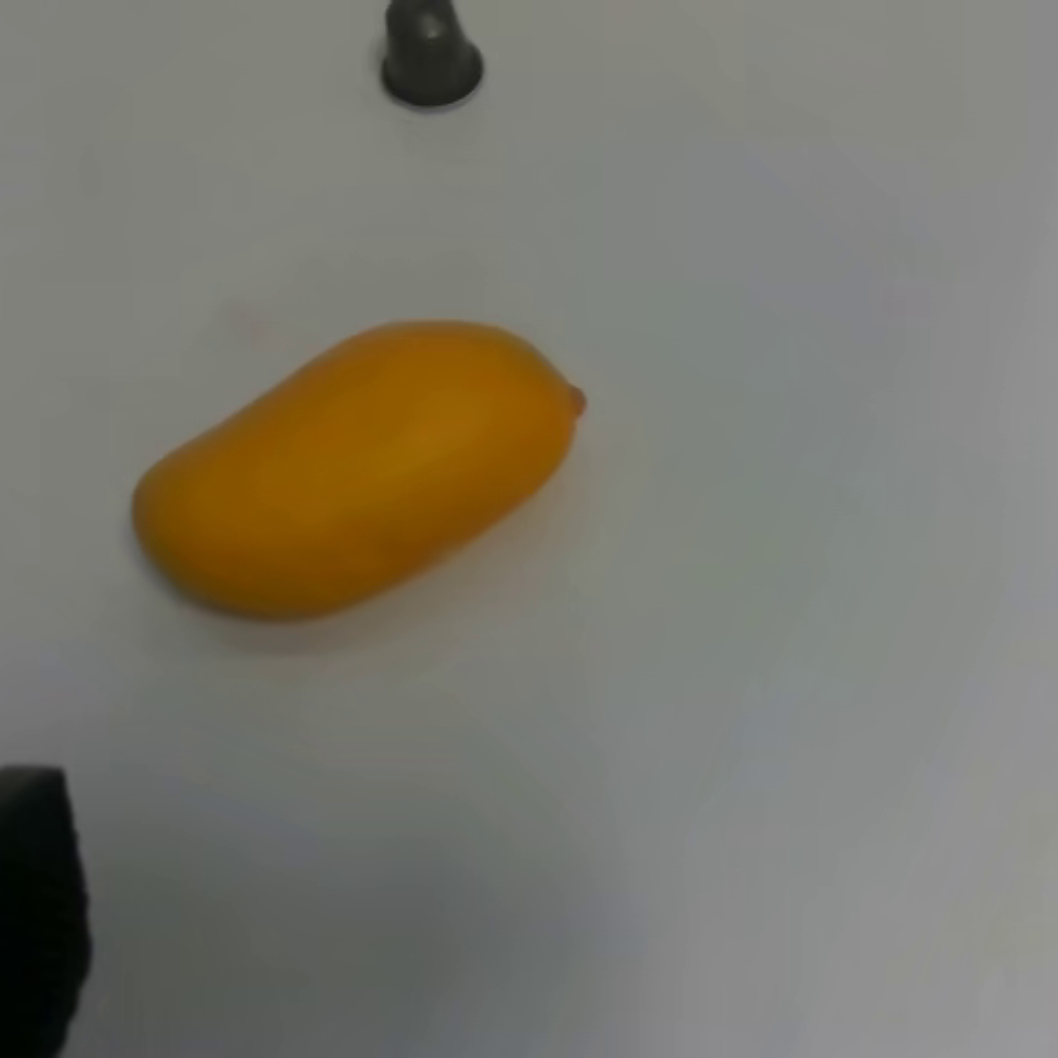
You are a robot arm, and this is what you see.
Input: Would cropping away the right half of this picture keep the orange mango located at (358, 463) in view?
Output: Yes
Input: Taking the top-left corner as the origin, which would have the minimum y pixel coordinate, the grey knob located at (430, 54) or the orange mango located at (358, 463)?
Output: The grey knob
